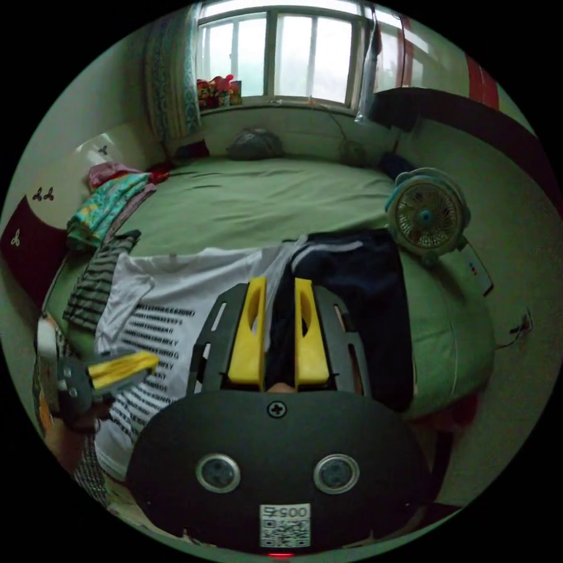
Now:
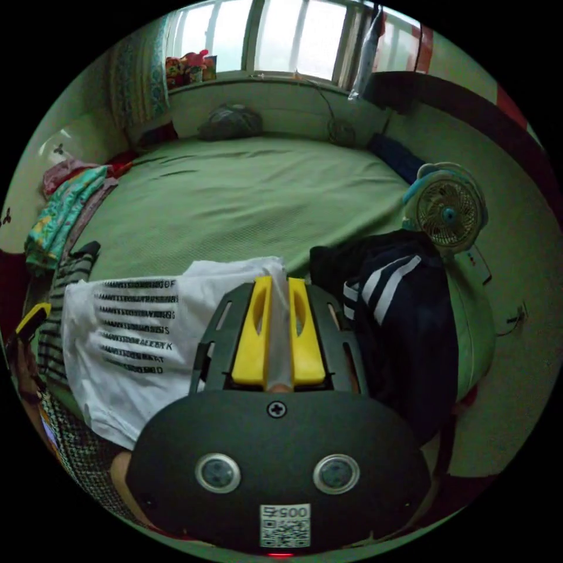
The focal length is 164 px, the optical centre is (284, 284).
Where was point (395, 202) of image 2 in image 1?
[382, 211]
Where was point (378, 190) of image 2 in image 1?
[373, 204]
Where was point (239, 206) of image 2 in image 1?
[247, 214]
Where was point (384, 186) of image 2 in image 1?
[380, 200]
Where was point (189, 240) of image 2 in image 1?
[207, 235]
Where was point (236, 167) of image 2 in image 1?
[252, 184]
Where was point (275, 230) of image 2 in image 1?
[268, 232]
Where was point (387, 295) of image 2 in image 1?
[303, 256]
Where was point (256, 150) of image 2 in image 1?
[272, 170]
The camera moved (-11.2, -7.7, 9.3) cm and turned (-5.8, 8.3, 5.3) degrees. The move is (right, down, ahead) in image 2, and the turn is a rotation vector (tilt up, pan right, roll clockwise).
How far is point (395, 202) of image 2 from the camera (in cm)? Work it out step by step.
Match in image 1: (382, 211)
Lens distortion: too large to triangulate
Depth ≈ 47.5 cm
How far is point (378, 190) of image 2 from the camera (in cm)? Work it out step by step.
Match in image 1: (373, 204)
Lens distortion: too large to triangulate
Depth ≈ 53.8 cm
